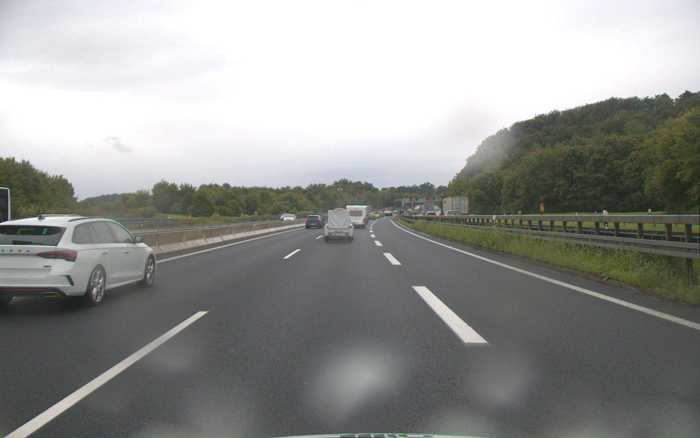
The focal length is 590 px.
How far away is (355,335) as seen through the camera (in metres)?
7.65

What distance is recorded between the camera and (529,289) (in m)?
13.0

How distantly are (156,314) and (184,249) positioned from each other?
54.5 ft

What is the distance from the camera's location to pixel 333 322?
8.57m

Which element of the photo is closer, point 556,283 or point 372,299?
point 372,299

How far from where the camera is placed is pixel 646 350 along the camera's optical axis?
22.6ft

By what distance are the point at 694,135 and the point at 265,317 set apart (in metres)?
55.1

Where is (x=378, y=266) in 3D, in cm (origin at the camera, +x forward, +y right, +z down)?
(1796, 71, 149)

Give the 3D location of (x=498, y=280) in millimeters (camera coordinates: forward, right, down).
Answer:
(14474, 3518, 1513)

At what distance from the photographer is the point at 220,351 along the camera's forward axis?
664cm

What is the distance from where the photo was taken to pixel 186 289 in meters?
12.1

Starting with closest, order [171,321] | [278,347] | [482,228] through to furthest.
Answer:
1. [278,347]
2. [171,321]
3. [482,228]

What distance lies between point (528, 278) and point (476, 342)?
28.0 ft

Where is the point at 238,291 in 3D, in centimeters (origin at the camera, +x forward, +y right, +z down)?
(1192, -238, 146)

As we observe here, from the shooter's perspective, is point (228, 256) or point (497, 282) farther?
point (228, 256)

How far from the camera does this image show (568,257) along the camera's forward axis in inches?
711

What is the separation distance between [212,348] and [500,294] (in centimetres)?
687

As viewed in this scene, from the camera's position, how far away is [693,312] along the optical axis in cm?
974

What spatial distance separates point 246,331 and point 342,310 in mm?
2141

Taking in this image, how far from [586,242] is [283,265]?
9236 millimetres

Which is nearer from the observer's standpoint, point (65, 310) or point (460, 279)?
point (65, 310)

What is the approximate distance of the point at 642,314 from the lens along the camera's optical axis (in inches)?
376

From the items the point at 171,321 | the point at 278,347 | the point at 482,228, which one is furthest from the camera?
the point at 482,228
